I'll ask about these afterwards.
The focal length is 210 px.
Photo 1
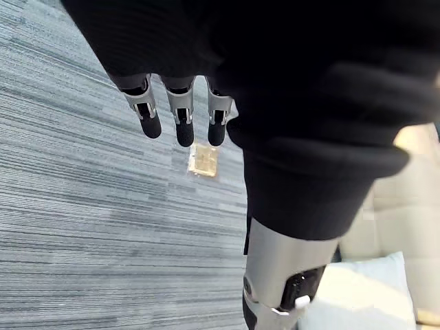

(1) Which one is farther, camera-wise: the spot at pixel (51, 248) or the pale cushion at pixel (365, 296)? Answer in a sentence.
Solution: Given the spot at pixel (51, 248) and the pale cushion at pixel (365, 296), the farther one from the lens is the pale cushion at pixel (365, 296).
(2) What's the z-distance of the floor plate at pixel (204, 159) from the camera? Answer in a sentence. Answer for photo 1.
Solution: The distance from the camera to the floor plate at pixel (204, 159) comes out to 735 mm.
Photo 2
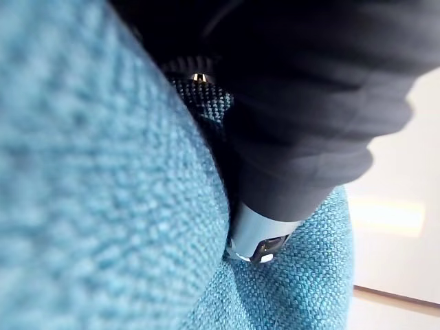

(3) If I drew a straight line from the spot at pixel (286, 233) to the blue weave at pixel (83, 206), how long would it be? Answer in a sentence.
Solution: The distance of the spot at pixel (286, 233) from the blue weave at pixel (83, 206) is about 67 mm.
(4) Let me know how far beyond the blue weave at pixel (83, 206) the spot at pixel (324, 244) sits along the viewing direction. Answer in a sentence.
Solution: The range offset of the spot at pixel (324, 244) beyond the blue weave at pixel (83, 206) is 52 mm.
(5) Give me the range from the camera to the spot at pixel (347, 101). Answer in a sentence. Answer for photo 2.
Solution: The spot at pixel (347, 101) has a depth from the camera of 51 mm.
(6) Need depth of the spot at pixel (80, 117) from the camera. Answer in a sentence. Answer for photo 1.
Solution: The distance from the camera to the spot at pixel (80, 117) is 549 mm.
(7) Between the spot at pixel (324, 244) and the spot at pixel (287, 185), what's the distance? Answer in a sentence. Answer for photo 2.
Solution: As the crow flies, the spot at pixel (324, 244) to the spot at pixel (287, 185) is 47 mm.
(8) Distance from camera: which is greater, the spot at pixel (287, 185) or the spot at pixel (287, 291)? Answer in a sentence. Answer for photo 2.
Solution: Out of the spot at pixel (287, 185) and the spot at pixel (287, 291), the one further from the camera is the spot at pixel (287, 291).
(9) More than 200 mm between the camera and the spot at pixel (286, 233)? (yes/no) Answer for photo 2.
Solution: no
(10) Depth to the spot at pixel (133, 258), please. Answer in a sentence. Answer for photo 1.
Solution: Measured from the camera, the spot at pixel (133, 258) is 548 mm away.
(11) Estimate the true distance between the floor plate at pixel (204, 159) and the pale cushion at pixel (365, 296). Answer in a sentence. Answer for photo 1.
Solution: A straight line from the floor plate at pixel (204, 159) to the pale cushion at pixel (365, 296) would be 738 mm long.
